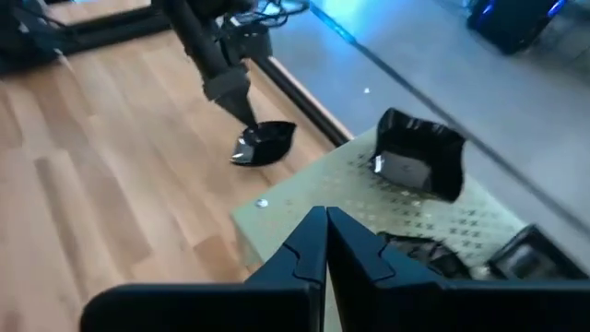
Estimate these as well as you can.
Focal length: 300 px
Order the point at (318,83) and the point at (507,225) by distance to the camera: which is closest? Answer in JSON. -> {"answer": "point at (507,225)"}
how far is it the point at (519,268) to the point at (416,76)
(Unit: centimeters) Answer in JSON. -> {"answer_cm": 208.4}
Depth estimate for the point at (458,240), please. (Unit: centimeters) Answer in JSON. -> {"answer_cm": 27.8}
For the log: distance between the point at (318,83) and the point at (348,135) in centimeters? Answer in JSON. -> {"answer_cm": 149.5}
